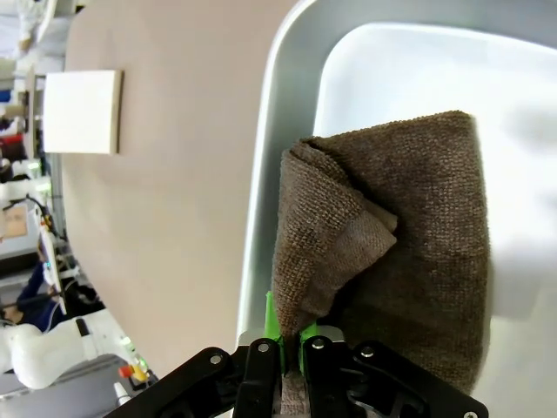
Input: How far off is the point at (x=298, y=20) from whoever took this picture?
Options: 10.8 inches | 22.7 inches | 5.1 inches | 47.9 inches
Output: 5.1 inches
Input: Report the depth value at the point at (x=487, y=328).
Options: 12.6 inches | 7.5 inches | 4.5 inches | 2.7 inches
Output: 4.5 inches
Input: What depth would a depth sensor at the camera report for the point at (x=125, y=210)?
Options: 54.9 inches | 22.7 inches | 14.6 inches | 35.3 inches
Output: 14.6 inches
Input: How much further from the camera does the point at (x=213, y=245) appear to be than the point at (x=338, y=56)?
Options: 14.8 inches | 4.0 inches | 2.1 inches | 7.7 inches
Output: 4.0 inches
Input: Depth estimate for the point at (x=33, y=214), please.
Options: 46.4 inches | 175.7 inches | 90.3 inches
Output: 90.3 inches
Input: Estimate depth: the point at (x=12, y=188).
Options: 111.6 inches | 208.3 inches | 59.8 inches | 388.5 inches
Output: 59.8 inches
